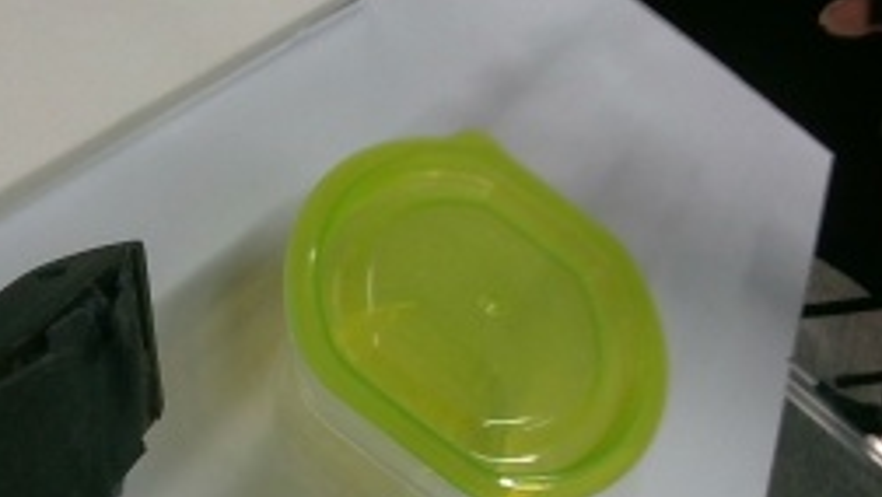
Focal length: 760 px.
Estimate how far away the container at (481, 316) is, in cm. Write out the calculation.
Actual span ≈ 10.1 cm
Edge pixels: (309, 200), (638, 461)
Span in pixels = √((638 − 309)² + (461 − 200)²) = 420 px
Depth = focal length × actual span / span in pixels = 760 × 10.1 / 420 = 18.3 cm
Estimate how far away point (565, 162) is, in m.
0.348
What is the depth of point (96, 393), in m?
0.077
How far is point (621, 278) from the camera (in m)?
0.216
